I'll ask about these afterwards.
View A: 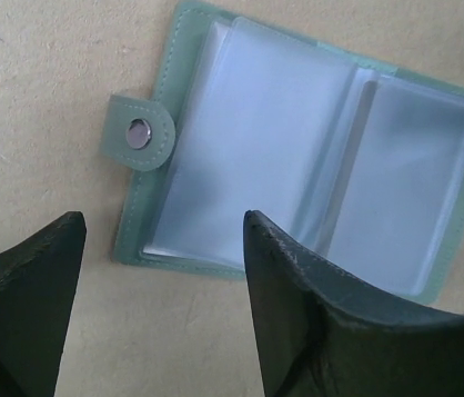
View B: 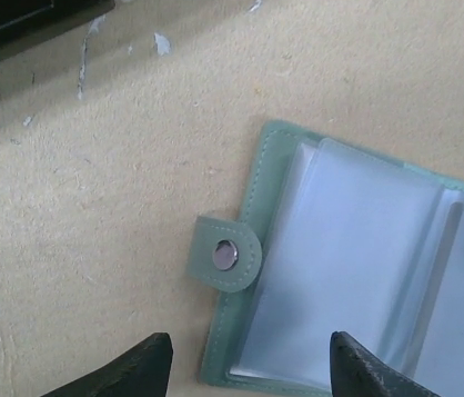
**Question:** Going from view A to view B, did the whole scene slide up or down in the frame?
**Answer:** down

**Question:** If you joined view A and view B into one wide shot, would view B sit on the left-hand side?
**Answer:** yes

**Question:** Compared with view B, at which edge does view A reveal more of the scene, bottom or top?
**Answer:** bottom

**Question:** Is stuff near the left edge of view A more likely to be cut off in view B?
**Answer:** no

